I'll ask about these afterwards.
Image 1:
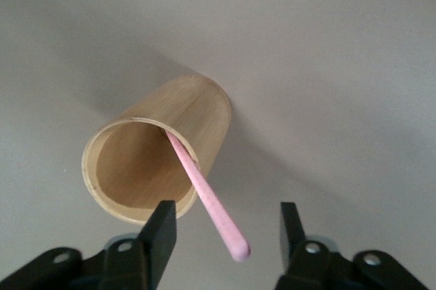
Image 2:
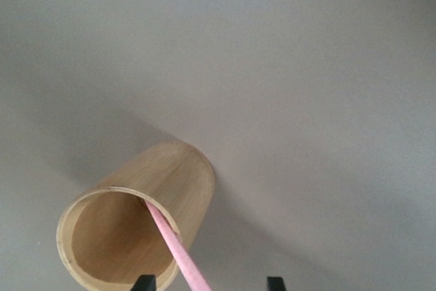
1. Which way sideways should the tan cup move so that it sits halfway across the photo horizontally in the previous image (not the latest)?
right
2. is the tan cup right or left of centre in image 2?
left
